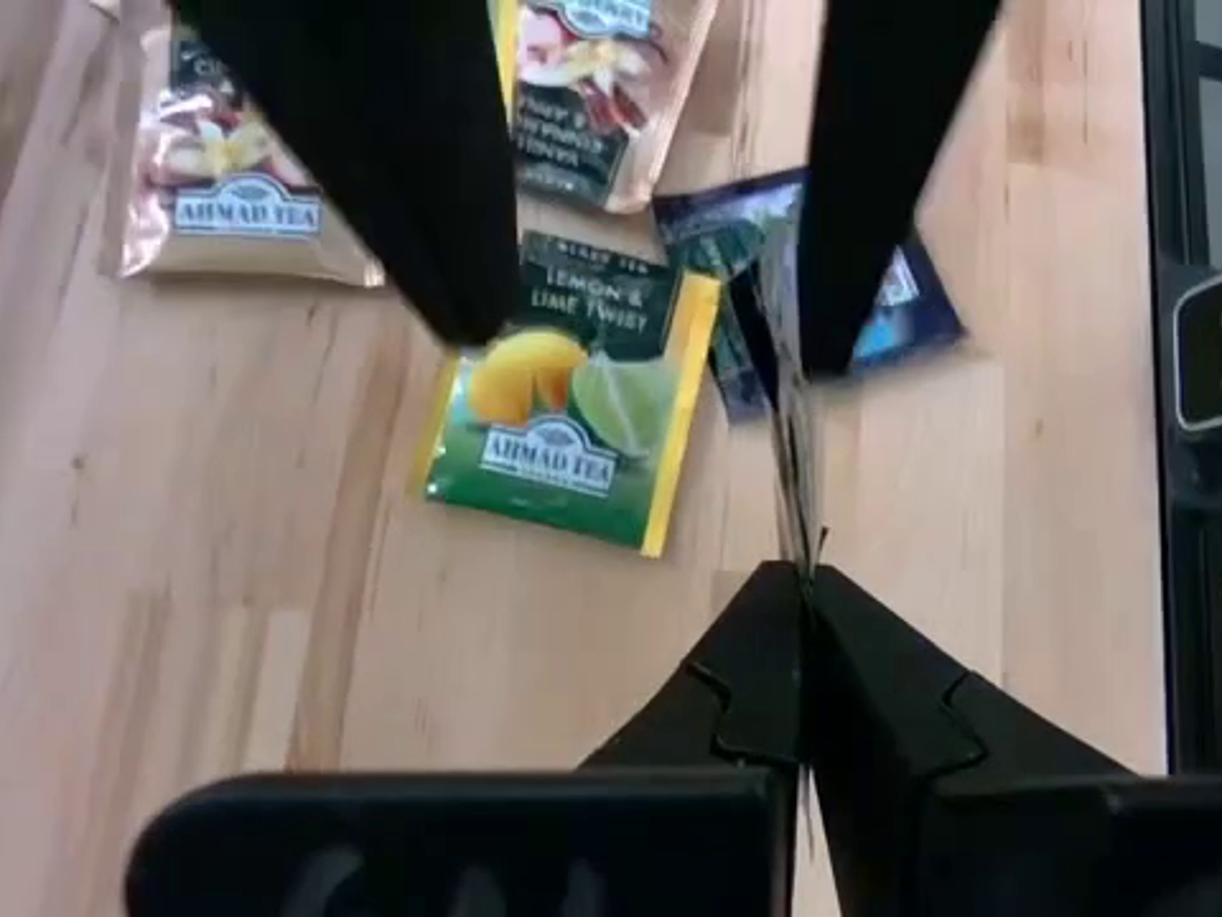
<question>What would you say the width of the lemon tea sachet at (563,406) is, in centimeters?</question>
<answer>6.1</answer>
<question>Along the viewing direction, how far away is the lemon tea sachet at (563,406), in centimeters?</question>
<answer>21.0</answer>
